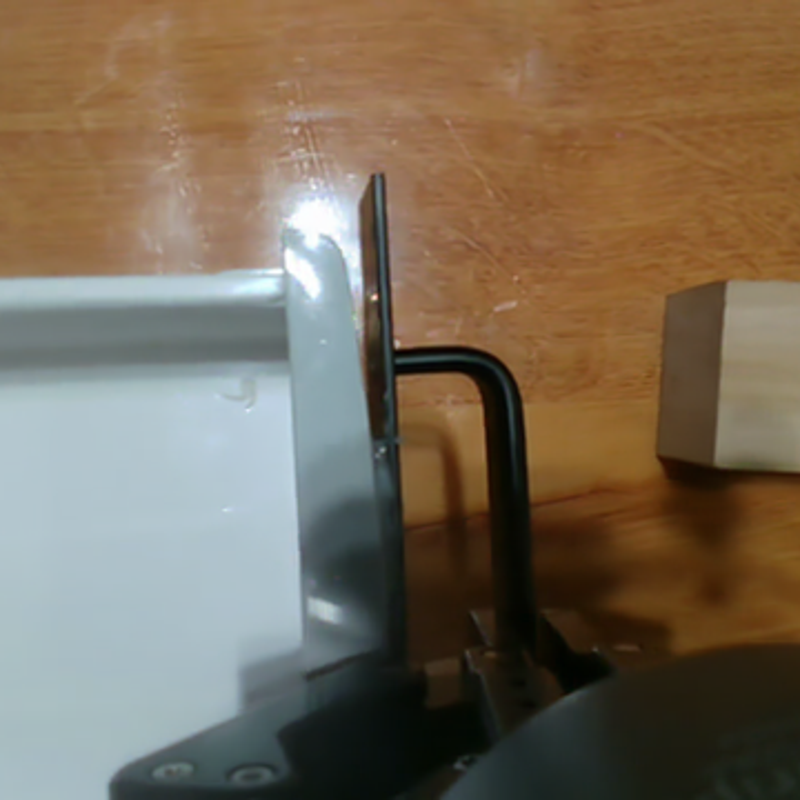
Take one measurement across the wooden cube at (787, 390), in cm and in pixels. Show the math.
Actual size: about 5.7 cm
Opposite edges: (785, 469), (792, 283)
Apparent size = sqrt((792 - 785)^2 + (469 - 283)^2) = 186 px
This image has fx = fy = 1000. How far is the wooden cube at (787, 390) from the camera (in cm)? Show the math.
Depth = focal length * actual size / apparent size = 1000 * 5.7 / 186 = 30.6 cm
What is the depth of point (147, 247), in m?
0.36
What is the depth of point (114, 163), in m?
0.36
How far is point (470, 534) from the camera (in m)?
0.36
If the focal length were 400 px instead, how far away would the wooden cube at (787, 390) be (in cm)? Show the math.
Depth = focal length * actual size / apparent size = 400 * 5.7 / 186 = 12.3 cm
